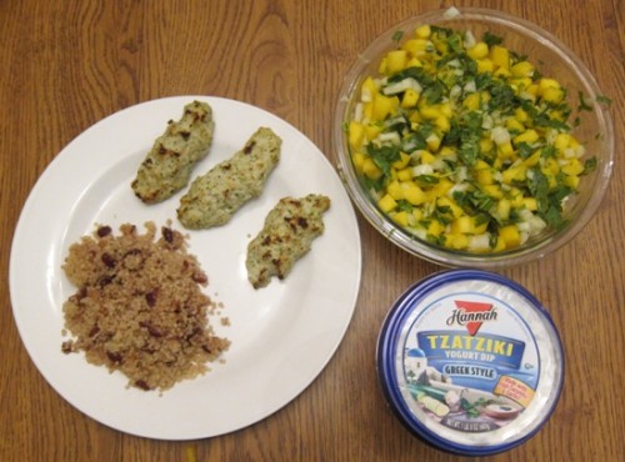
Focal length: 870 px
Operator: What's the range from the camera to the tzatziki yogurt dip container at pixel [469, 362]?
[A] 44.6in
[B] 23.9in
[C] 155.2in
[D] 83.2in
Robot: B
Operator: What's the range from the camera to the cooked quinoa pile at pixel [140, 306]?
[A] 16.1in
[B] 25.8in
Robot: B
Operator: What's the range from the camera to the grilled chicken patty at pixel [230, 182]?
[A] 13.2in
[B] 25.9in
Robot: B
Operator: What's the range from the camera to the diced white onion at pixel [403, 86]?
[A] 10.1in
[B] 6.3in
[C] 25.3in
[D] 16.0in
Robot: C
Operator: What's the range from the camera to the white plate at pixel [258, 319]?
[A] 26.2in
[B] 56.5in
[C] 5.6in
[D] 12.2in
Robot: A
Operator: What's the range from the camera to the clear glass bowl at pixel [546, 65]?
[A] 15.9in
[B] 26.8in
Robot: B
